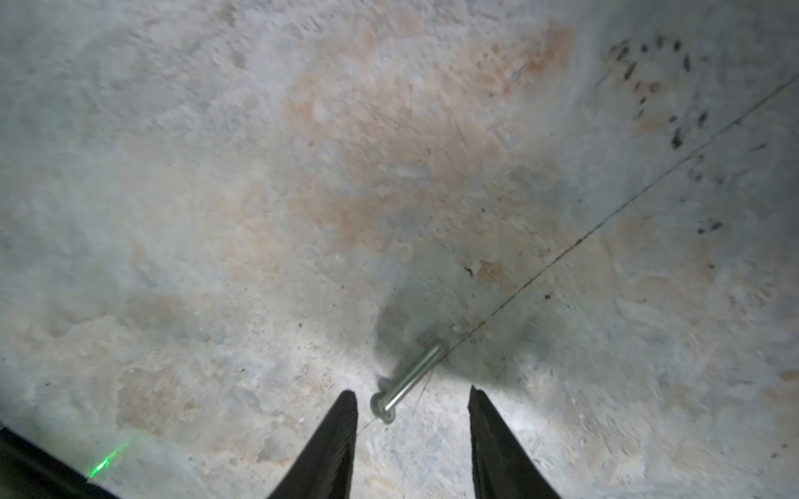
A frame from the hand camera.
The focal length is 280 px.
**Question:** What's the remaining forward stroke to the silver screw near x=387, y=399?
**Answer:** I'd say 1.6 cm.

